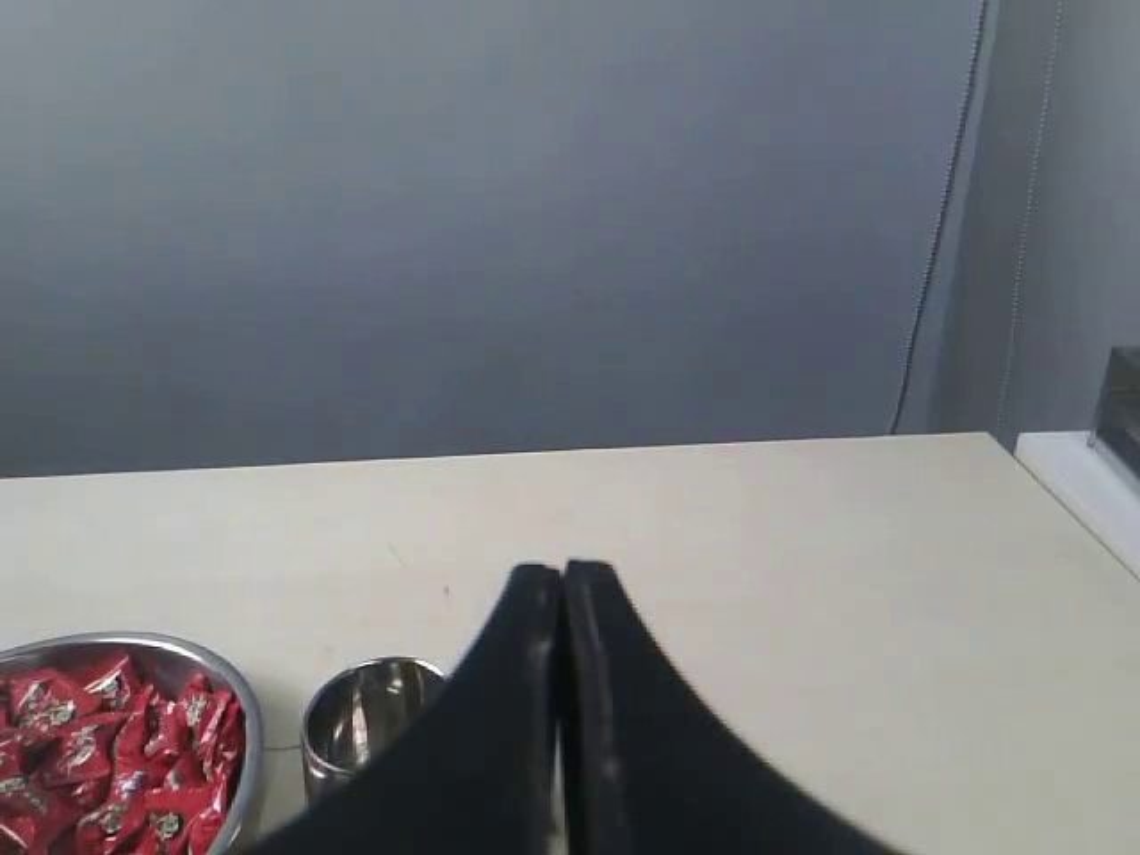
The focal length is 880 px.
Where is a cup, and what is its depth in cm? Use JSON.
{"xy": [360, 718], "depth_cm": 41.2}
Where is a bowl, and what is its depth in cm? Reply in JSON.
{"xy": [216, 670], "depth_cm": 46.7}
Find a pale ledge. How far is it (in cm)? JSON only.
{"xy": [1087, 490], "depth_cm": 63.3}
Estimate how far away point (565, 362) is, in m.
1.008
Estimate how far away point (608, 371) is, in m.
1.019
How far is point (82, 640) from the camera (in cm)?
49.5
